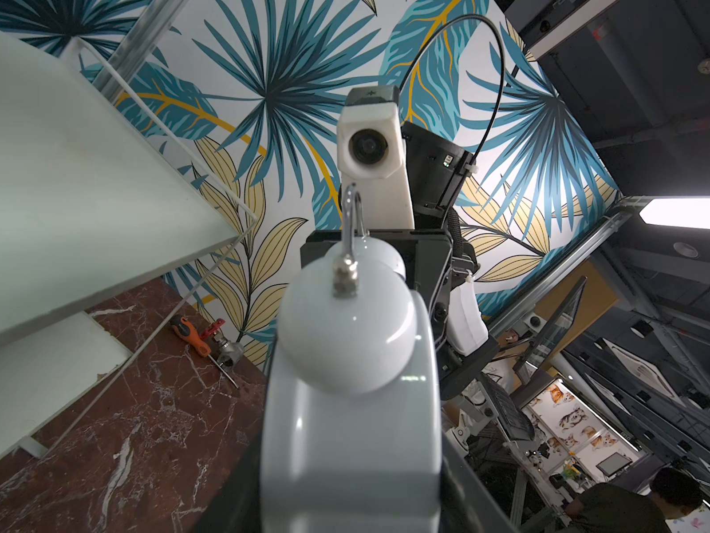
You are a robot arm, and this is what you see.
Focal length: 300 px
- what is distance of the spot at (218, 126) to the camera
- 26.7 inches.
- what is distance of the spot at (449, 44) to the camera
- 25.7 inches.
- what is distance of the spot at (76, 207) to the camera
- 5.8 inches.
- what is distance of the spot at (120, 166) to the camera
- 8.1 inches.
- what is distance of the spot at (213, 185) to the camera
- 27.7 inches.
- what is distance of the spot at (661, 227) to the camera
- 24.6 inches.
